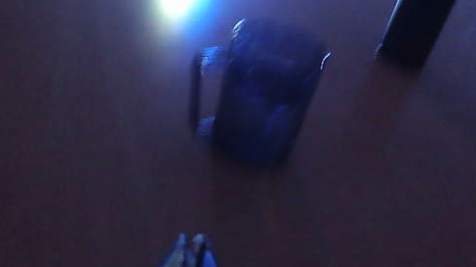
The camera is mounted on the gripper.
How far is the fingertip position from the mug at (271, 62)? Answer: 0.162 m.
